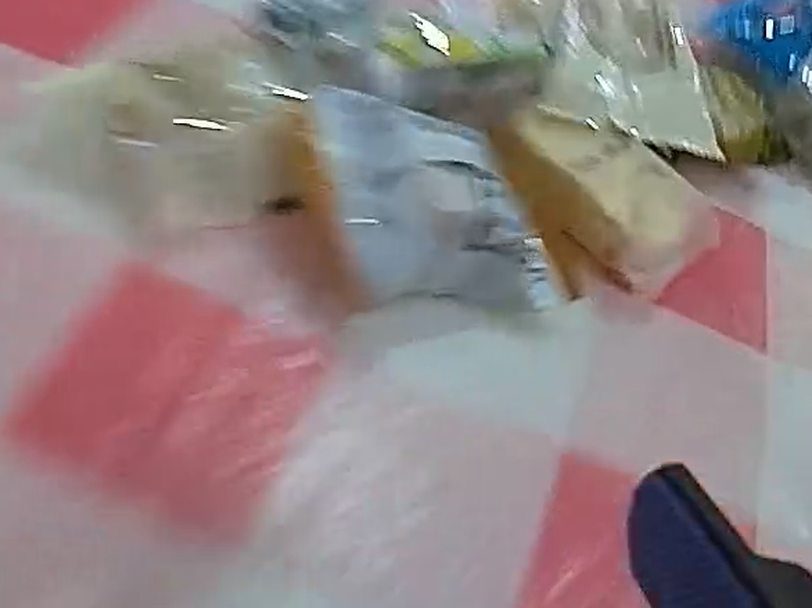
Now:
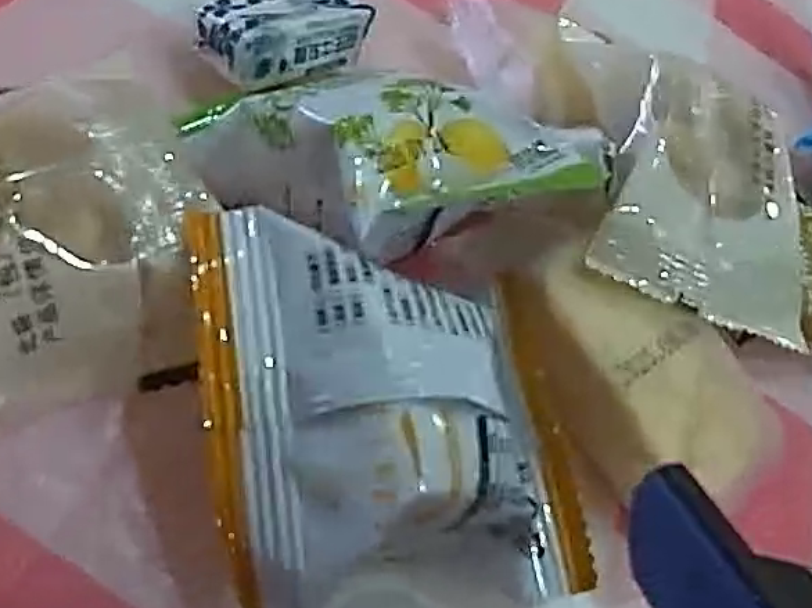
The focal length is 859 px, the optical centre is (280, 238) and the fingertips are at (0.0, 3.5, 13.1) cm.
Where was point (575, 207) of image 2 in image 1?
[530, 79]
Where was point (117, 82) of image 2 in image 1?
[219, 48]
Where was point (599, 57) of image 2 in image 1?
out of view
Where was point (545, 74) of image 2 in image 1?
[501, 8]
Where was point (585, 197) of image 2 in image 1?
[535, 70]
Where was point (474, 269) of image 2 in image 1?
[467, 120]
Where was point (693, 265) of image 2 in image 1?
[620, 105]
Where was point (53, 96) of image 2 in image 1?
[188, 47]
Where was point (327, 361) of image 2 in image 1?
[381, 151]
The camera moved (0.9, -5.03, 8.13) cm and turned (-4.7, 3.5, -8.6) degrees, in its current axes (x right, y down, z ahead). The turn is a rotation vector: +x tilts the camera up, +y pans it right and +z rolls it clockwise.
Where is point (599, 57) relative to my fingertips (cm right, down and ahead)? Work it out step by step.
In image 1: out of view, so can't triangulate
Depth by eye ≈ 19.5 cm
Right of the camera ≈ 7.8 cm
Down from the camera ≈ -4.4 cm
Offset = (right, down, depth) − fingertips = (7.8, -4.4, 19.5) − (0.0, 3.5, 13.1) = (7.8, -7.9, 6.4) cm
If I closed now, would that point be between the fingertips? no
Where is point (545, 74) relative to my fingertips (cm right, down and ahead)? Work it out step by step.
In image 1: (501, 8)
Lens distortion: small
Without the rotation = (501, 8) rotated by (4.7, -3.5, 8.6) degrees = (488, -33)
Shift in y = -33 − 74 = -107 px
Pixels from centre = -33 − 238 = -271 px
Depth = (focal length × move down − pixels from centre × move ahead) ÷ shift = (859 × (-5.03) − (-271) × 8.13) ÷ (-107) = (-4320.77 − (-2203.23)) ÷ (-107) = -2117.54 ÷ (-107) = 19.8 cm
Right of the camera ≈ 6.4 cm
Down from the camera ≈ -4.0 cm
Offset = (right, down, depth) − fingertips = (6.4, -4.0, 19.8) − (0.0, 3.5, 13.1) = (6.4, -7.5, 6.7) cm
If I closed now, would that point be between the fingertips? no
